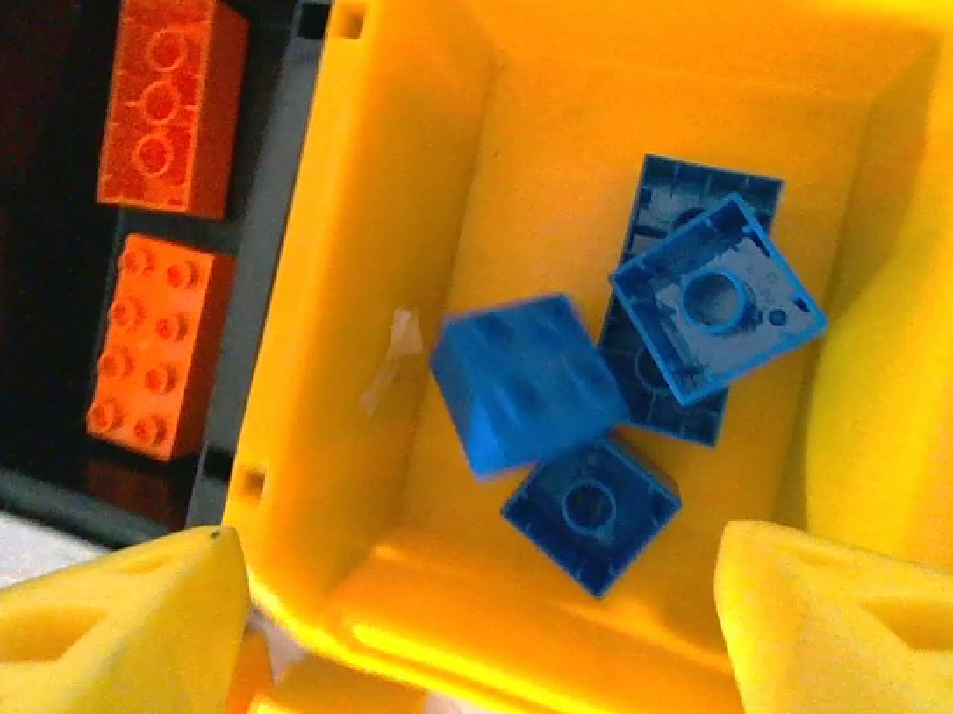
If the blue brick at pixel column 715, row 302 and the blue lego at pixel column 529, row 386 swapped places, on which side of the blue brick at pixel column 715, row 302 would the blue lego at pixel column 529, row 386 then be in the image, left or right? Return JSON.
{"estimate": "right"}
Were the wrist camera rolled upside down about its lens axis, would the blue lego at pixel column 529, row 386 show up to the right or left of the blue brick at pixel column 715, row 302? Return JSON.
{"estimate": "right"}
